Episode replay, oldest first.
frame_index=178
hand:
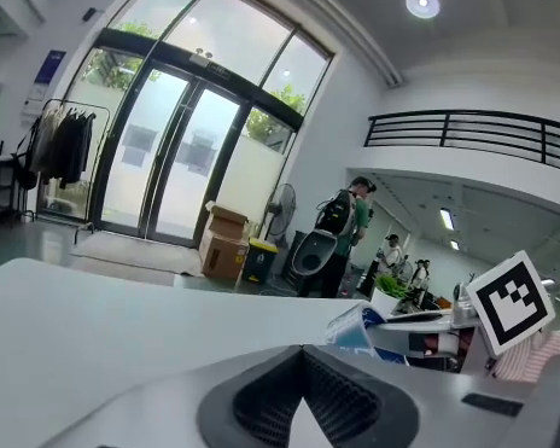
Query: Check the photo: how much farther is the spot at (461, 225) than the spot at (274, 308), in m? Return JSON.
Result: {"answer_m": 2.81}
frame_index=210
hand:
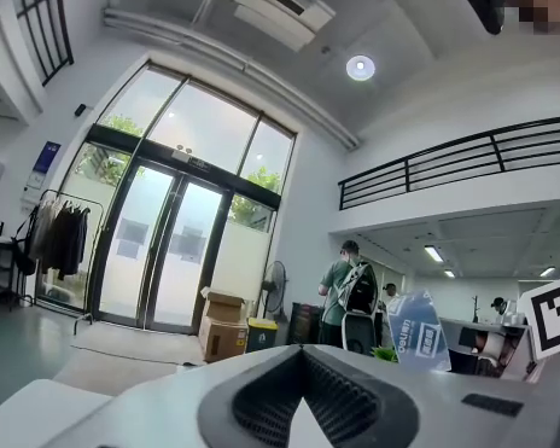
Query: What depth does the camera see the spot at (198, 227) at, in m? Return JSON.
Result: {"answer_m": 2.73}
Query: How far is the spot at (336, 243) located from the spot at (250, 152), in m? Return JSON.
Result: {"answer_m": 2.47}
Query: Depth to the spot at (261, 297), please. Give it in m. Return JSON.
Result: {"answer_m": 2.87}
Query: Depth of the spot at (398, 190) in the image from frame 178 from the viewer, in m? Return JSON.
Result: {"answer_m": 3.71}
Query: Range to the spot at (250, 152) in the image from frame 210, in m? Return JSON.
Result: {"answer_m": 3.45}
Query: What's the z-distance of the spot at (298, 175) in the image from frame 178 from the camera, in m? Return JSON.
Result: {"answer_m": 2.96}
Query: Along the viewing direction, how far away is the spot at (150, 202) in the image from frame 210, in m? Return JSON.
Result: {"answer_m": 2.43}
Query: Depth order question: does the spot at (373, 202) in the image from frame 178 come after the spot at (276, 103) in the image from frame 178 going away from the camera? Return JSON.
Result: {"answer": true}
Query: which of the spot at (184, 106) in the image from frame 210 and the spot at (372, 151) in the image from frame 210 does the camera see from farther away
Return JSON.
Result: {"answer": "spot at (372, 151) in the image from frame 210"}
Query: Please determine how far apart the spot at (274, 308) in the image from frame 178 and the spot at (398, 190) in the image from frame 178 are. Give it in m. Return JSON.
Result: {"answer_m": 4.38}
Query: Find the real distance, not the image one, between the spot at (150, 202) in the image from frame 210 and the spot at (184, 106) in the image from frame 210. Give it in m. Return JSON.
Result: {"answer_m": 1.82}
